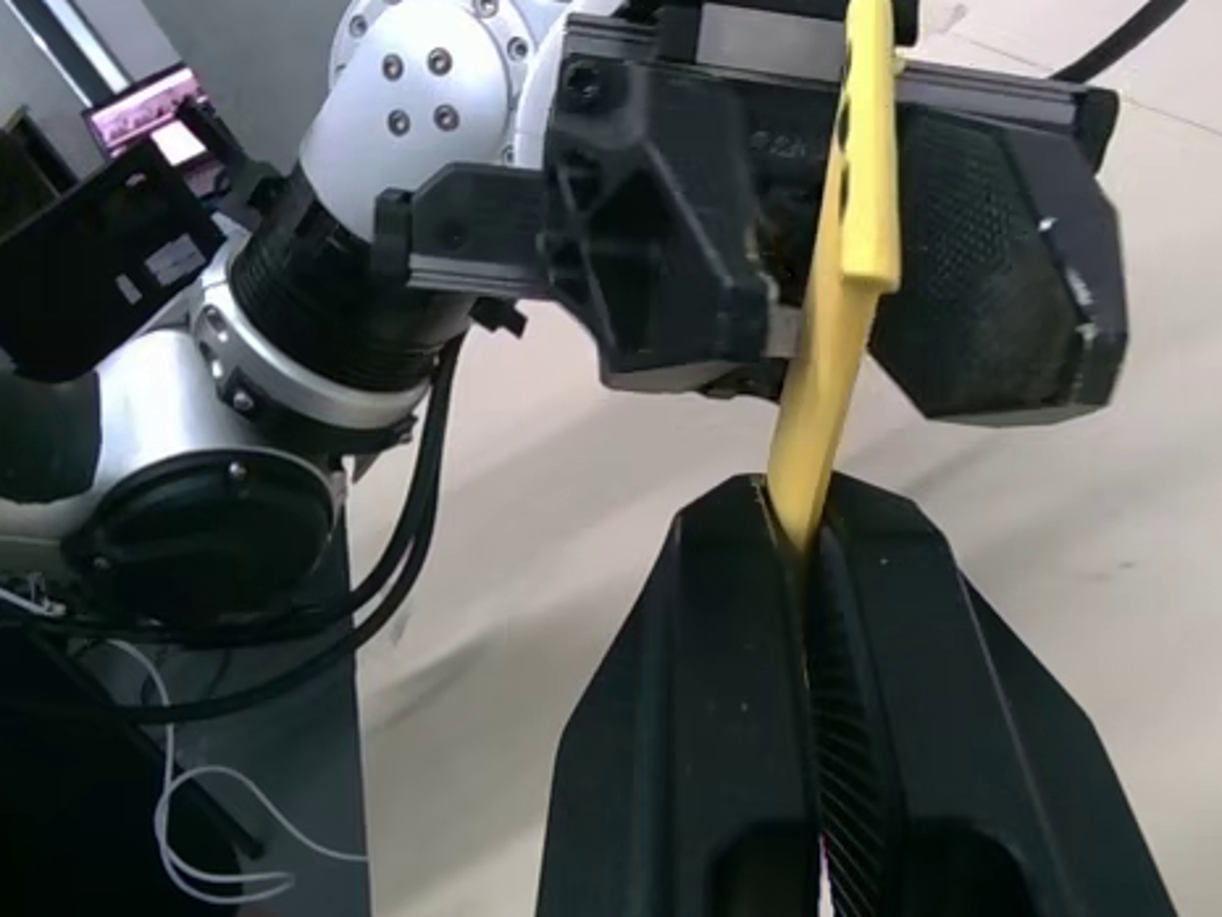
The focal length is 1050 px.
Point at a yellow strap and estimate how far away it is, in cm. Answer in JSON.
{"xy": [860, 250], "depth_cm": 7.4}
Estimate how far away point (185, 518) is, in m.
0.271
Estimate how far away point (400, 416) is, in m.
0.294
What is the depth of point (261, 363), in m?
0.267
